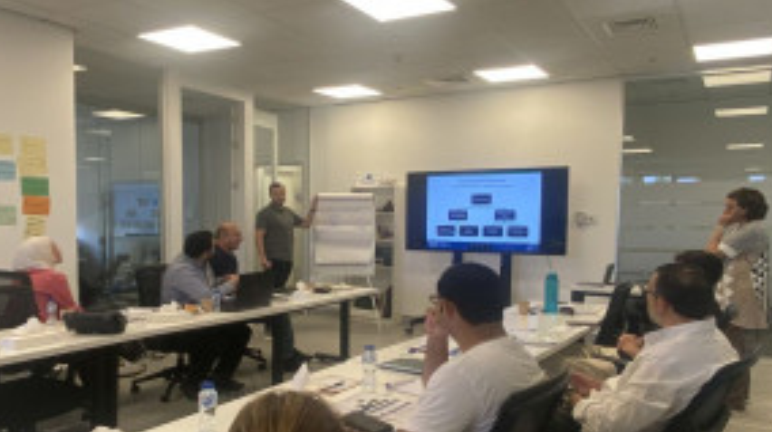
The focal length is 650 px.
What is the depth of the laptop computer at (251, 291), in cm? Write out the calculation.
Edges: (223, 299), (272, 299)
Actual size ~ 34.9 cm
Apparent size = 272 - 223 = 49 px
Distance = focal length * actual size / apparent size = 650 * 34.9 / 49 = 463.0 cm
